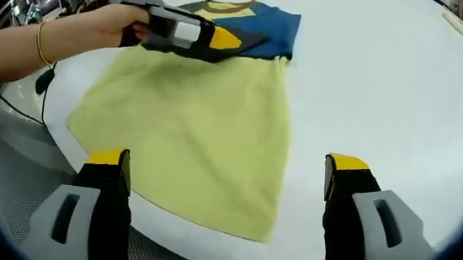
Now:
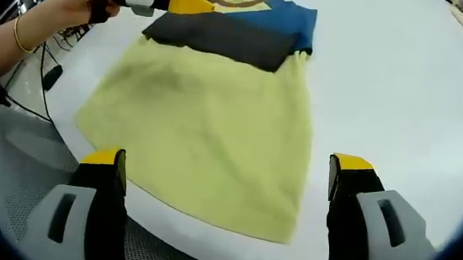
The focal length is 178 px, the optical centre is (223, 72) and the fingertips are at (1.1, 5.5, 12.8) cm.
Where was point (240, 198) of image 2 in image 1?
[219, 197]
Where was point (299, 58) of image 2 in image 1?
[279, 63]
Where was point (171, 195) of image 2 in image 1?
[157, 195]
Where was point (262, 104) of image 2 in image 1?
[240, 108]
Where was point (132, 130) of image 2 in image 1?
[120, 131]
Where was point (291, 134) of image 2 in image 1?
[269, 136]
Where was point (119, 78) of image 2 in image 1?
[108, 82]
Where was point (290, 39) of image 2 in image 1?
[271, 45]
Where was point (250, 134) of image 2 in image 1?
[229, 136]
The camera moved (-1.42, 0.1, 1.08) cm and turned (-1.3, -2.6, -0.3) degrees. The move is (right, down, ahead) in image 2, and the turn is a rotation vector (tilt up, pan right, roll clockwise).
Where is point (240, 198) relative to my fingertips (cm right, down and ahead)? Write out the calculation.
Match in image 1: (219, 197)
Lens distortion: too large to triangulate
Estimated depth: about 13.6 cm
Right of the camera: about 1.6 cm
Down from the camera: about 11.9 cm
Offset = (right, down, depth) - fingertips = (1.6, 11.9, 13.6) - (1.1, 5.5, 12.8) = (0.5, 6.4, 0.8) cm
Between the fingers? no
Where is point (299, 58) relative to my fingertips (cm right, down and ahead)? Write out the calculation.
Match in image 1: (279, 63)
Lens distortion: too large to triangulate
Estimated depth: about 23.3 cm
Right of the camera: about 10.6 cm
Down from the camera: about -1.9 cm
Offset = (right, down, depth) - fingertips = (10.6, -1.9, 23.3) - (1.1, 5.5, 12.8) = (9.5, -7.4, 10.5) cm
Between the fingers? no
